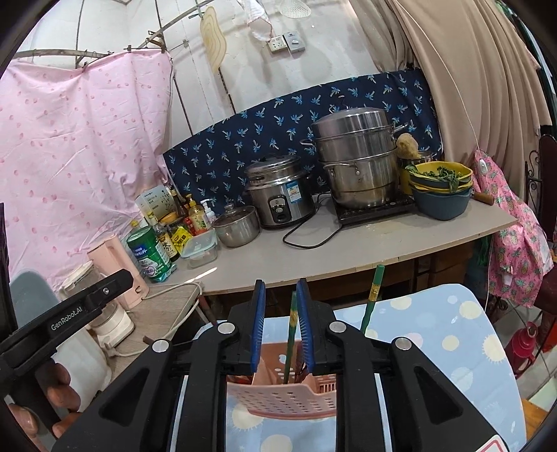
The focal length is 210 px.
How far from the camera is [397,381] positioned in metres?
0.048

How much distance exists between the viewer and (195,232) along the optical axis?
0.975 metres

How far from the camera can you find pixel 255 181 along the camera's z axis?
79.0 cm

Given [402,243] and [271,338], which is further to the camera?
[402,243]

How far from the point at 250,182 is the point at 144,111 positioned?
2.378ft

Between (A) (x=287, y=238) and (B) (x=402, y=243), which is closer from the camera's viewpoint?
(B) (x=402, y=243)

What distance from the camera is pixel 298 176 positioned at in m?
0.781

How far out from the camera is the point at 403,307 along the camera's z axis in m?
0.374

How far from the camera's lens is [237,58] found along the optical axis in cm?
85.2

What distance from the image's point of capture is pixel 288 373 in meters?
0.245

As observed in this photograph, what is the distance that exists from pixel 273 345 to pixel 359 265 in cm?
33.4

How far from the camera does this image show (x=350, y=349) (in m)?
0.060

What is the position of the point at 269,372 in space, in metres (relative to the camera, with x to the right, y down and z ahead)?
(-0.015, 0.204, 0.271)

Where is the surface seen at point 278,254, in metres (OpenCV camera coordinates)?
(-0.004, 0.066, 0.682)

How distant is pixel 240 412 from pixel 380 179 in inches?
27.71

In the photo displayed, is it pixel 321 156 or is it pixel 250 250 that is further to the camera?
pixel 250 250

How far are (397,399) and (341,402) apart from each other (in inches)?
0.78
